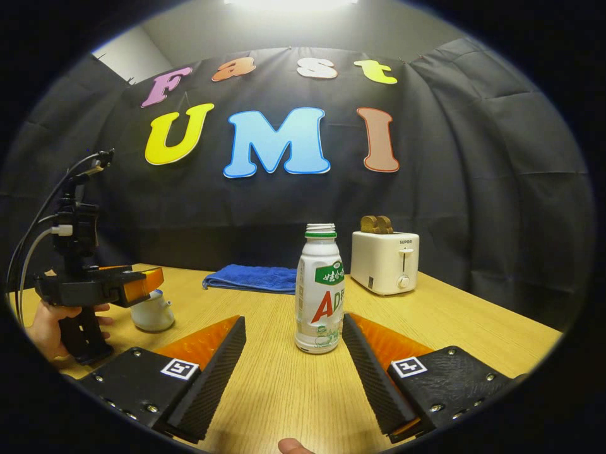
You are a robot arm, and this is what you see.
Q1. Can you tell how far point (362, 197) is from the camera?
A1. ~25 inches

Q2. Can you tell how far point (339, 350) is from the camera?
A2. ~9 inches

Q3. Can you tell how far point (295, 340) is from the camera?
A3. ~10 inches

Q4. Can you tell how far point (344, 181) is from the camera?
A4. ~25 inches

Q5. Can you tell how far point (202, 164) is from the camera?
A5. ~24 inches

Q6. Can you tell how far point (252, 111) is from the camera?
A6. ~24 inches

